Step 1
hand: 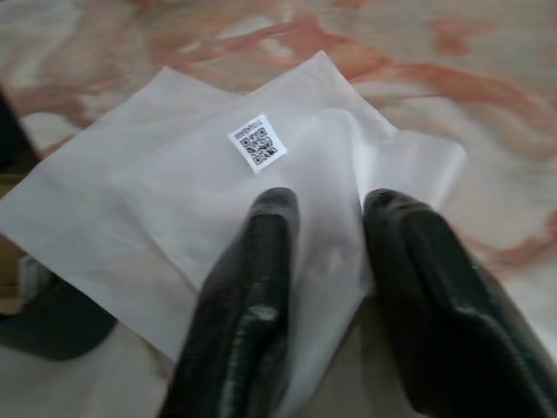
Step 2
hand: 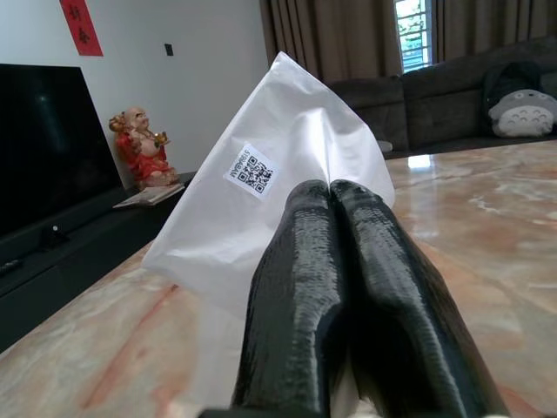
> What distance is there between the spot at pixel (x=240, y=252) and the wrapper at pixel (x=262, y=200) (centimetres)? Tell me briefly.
I'd say 2.1 cm.
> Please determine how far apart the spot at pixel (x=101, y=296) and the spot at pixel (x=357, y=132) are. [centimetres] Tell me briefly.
Roughly 44.7 cm.
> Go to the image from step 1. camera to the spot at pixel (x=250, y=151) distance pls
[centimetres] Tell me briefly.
The depth is 13.2 cm.
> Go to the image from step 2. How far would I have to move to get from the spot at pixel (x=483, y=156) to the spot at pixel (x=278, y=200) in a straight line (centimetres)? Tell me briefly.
Estimated: 73.2 cm.
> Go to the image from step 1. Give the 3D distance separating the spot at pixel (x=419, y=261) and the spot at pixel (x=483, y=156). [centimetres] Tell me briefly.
That's roughly 10.2 cm.
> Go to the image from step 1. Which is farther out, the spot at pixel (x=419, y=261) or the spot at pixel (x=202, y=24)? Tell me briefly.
The spot at pixel (x=202, y=24), by depth.
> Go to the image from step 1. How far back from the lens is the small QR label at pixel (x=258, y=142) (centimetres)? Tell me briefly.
It's roughly 13.6 cm from the lens.
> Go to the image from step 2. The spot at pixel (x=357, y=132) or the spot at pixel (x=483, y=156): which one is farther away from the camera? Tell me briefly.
The spot at pixel (x=483, y=156), I'd say.
